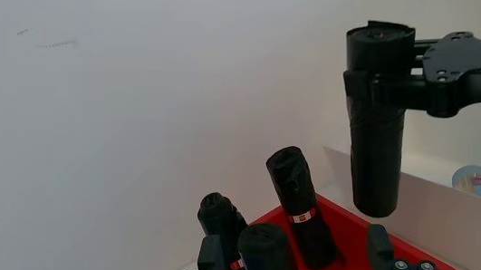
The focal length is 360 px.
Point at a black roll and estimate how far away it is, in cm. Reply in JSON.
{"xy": [287, 166], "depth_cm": 39.2}
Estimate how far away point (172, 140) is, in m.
0.496
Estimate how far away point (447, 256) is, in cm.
40.7
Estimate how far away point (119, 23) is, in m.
0.440
